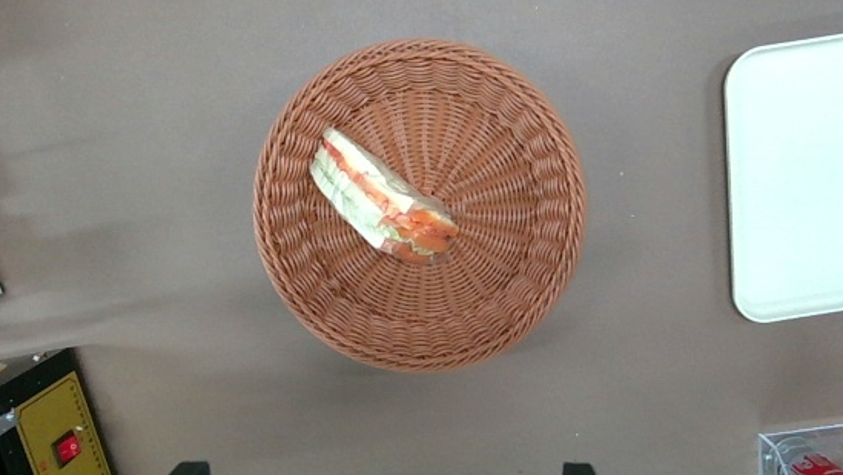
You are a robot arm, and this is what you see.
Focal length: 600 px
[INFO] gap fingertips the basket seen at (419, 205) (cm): 32.2
